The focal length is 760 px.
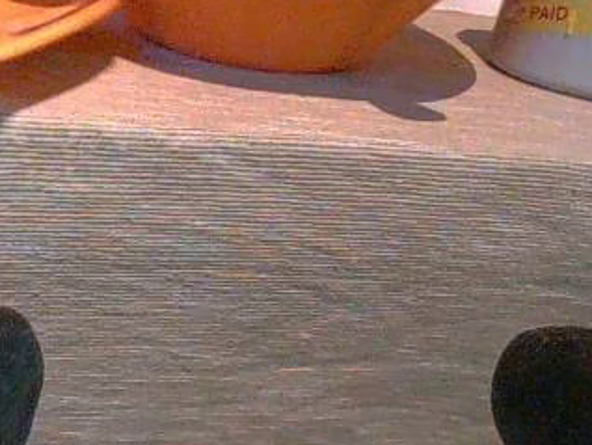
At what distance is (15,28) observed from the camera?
219 mm

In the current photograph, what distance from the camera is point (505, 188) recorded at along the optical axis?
229 millimetres

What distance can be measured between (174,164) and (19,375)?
0.377 ft

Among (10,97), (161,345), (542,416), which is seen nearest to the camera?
(542,416)

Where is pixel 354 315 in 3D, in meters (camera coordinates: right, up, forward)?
(0.018, -0.029, 0.239)

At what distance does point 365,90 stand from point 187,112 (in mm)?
74

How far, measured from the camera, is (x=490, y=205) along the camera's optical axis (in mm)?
231

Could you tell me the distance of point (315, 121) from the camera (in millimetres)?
221

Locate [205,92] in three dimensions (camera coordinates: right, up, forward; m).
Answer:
(-0.027, 0.038, 0.225)

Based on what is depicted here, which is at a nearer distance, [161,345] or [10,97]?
[10,97]

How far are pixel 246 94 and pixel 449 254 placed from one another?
0.078 meters

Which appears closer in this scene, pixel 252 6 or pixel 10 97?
pixel 10 97

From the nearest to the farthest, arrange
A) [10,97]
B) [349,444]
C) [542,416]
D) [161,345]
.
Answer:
[542,416] → [10,97] → [161,345] → [349,444]

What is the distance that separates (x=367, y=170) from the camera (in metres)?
0.214

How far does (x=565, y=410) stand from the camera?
0.290 feet

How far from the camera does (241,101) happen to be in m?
0.224

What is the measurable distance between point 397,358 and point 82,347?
0.341 feet

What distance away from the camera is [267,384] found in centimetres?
24.7

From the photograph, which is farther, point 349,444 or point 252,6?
point 349,444

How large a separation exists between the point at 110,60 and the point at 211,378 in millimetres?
105

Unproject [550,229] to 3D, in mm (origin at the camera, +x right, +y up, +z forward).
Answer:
(77, -3, 241)

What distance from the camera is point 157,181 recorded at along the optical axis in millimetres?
198

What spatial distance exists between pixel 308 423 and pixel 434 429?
1.96 inches
